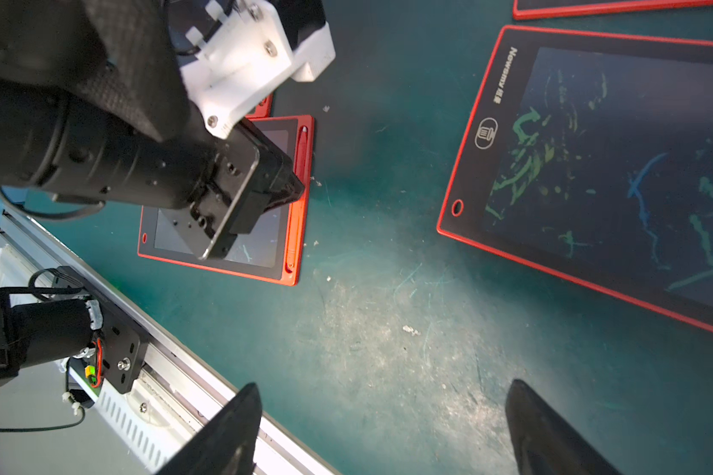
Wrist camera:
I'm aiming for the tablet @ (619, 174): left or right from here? Right.
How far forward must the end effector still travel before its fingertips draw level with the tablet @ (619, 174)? 4.4 in.
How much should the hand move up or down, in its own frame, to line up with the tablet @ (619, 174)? Up: 1.6 in.
